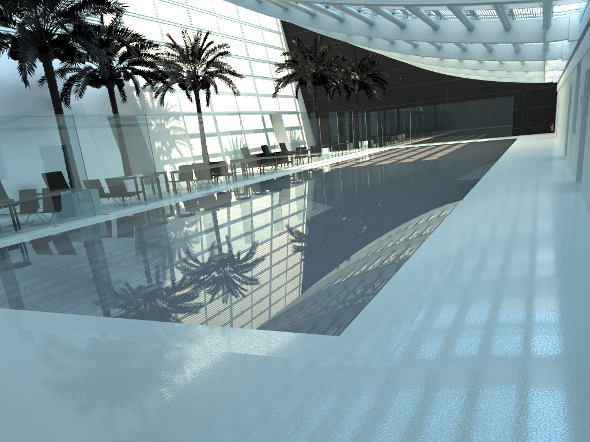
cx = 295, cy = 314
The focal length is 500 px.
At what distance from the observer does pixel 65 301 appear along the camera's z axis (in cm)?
608

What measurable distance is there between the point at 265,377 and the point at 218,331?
3.97 ft

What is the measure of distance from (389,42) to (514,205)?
47.4ft

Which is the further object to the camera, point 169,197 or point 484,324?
point 169,197

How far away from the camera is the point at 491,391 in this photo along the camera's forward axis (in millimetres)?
3069

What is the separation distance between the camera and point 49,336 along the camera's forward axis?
4.80m

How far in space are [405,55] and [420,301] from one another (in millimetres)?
25197

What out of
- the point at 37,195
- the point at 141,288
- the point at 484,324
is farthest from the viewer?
the point at 37,195

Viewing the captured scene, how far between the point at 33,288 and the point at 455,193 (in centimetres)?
903

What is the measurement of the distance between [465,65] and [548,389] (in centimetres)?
2619

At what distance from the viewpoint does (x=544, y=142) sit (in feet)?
84.5

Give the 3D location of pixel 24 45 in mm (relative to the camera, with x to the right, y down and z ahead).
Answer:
(-6508, -6484, 12085)

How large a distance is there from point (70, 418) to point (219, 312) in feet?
6.96

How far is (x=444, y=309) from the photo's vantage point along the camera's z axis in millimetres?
4462

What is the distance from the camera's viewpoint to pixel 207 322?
489 cm

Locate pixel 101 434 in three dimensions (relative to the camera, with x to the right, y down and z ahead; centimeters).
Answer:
(-117, 73, 303)

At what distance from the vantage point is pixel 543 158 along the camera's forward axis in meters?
17.3

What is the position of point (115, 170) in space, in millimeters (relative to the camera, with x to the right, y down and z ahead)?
(-5201, -4187, 14558)

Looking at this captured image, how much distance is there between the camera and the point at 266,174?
22620mm

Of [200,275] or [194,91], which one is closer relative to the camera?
[200,275]

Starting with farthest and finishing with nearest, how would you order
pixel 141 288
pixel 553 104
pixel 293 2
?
pixel 553 104, pixel 293 2, pixel 141 288

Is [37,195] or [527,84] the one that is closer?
[37,195]

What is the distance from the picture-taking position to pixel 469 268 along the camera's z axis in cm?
561
